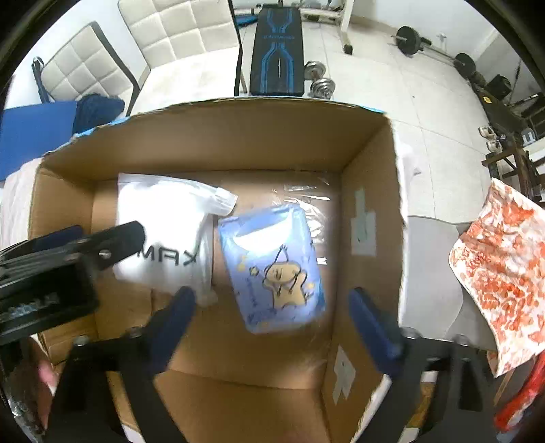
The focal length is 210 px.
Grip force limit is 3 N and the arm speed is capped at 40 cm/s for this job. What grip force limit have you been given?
3 N

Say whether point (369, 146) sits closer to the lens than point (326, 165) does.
yep

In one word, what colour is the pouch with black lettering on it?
White

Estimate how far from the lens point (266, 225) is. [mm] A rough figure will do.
166 mm

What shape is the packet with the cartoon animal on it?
It is roughly rectangular.

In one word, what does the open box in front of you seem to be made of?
Cardboard

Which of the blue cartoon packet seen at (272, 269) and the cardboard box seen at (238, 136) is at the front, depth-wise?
the cardboard box

